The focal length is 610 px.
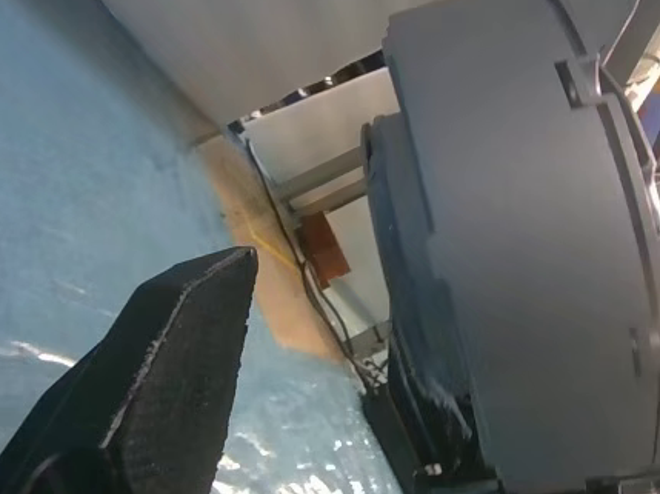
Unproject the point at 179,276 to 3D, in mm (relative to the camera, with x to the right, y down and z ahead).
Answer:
(-20, 4, 86)

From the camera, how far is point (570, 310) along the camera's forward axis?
3.29 inches

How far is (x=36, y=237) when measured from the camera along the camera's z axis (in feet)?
0.96

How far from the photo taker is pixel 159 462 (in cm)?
7.1

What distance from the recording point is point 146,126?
22.97 inches

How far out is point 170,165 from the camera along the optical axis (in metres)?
0.59

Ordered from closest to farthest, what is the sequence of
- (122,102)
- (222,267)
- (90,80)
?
(222,267)
(90,80)
(122,102)

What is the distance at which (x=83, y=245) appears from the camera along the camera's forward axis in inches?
13.25

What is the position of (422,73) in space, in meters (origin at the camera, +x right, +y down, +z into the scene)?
(0.015, -0.028, 0.093)

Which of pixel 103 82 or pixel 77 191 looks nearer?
pixel 77 191

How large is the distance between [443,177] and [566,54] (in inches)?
1.22

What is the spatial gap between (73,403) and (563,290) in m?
0.06

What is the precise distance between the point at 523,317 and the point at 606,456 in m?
0.03

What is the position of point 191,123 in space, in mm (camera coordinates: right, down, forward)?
(-174, -158, 782)

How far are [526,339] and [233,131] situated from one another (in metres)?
1.00

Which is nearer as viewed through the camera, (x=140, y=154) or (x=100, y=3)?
(x=140, y=154)

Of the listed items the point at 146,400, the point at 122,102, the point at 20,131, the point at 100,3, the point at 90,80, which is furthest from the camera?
the point at 100,3

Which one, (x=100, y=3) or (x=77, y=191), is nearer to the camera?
(x=77, y=191)

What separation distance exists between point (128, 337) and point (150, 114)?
1.896ft

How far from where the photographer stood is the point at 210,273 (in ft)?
0.29

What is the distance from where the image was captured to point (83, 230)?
346 mm

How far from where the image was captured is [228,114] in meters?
0.95

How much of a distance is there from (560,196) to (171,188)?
50.4 cm
